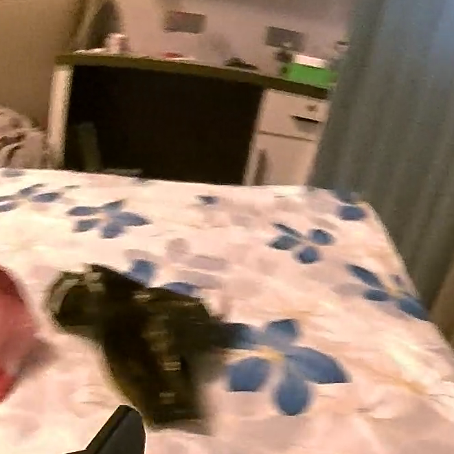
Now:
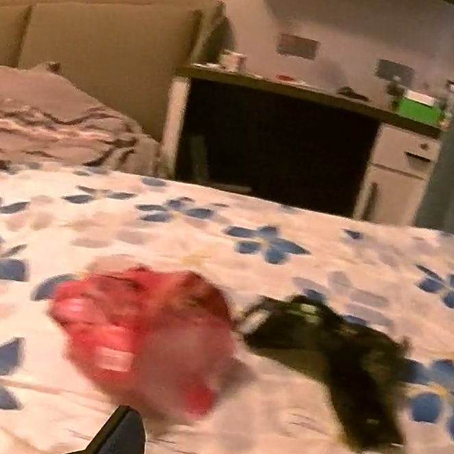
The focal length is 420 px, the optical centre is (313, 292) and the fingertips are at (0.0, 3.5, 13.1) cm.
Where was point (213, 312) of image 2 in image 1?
[4, 293]
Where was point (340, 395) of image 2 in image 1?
[127, 367]
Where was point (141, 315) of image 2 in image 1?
out of view
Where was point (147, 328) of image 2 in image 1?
out of view
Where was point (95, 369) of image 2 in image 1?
out of view
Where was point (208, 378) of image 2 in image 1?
[6, 361]
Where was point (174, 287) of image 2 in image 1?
out of view
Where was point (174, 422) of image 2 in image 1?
out of view
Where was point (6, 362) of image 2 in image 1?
out of view
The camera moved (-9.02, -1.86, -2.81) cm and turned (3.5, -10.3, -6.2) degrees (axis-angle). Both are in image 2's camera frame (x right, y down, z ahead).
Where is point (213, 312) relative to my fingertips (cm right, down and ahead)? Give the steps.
Same point in image 1: (4, 293)
Lens distortion: too large to triangulate
Estimated depth ≈ 27.6 cm
Right of the camera = (x − centre x) × depth / focal length = (213 − 313) × 27.6 / 420 = -6.6 cm
Down from the camera = (y − centre y) × depth / focal length = (312 − 292) × 27.6 / 420 = 1.3 cm
From the fingertips = (right, down, depth) − fingertips = (-6.6, 1.3, 27.6) − (0.0, 3.5, 13.1) = (-6.6, -2.2, 14.5) cm
If I closed now, would that point be between the fingertips? no
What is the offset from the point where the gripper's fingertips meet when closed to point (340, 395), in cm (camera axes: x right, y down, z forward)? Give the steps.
Same point in image 1: (127, 367)
Lens distortion: too large to triangulate
Estimated depth ≈ 25.7 cm
Right of the camera = (x − centre x) × depth / focal length = (340 − 313) × 25.7 / 420 = 1.7 cm
Down from the camera = (y − centre y) × depth / focal length = (395 − 292) × 25.7 / 420 = 6.3 cm
From the fingertips = (right, down, depth) − fingertips = (1.7, 6.3, 25.7) − (0.0, 3.5, 13.1) = (1.7, 2.8, 12.6) cm
If I closed now, would that point be between the fingertips? no
